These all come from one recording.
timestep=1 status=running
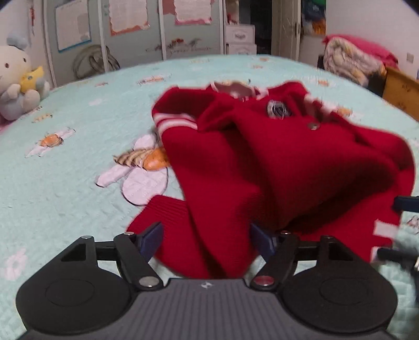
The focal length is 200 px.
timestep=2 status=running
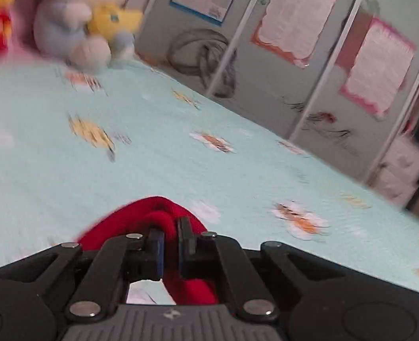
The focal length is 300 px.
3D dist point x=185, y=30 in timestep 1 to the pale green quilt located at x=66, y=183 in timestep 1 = 223.9 cm.
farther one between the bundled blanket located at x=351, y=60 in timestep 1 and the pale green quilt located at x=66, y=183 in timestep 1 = The bundled blanket.
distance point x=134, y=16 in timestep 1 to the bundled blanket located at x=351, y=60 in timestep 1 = 219.4 cm.
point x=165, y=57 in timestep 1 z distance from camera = 189.4 cm.
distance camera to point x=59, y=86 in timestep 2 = 61.7 cm.
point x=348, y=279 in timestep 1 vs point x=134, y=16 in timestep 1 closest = Point x=348, y=279 in timestep 1.
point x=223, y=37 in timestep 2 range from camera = 195.5 cm.
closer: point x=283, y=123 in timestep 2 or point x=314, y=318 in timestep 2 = Point x=314, y=318 in timestep 2.
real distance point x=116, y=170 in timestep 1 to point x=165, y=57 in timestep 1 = 215.5 cm.
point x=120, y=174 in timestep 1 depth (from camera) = 25.2 cm.
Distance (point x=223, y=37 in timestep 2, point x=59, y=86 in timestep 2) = 159.9 cm.
